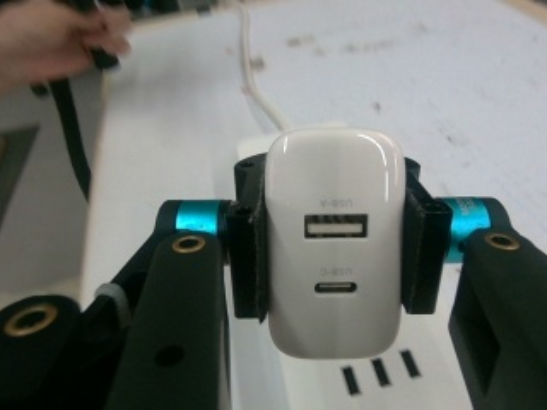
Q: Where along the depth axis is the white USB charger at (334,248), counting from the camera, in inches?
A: 3.6 inches
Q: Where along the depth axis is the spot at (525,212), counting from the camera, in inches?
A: 9.6 inches
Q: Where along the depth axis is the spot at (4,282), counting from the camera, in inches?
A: 46.1 inches
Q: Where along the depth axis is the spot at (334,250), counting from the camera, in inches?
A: 3.7 inches
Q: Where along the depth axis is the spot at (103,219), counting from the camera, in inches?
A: 11.5 inches
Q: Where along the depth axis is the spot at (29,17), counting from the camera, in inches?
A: 12.3 inches
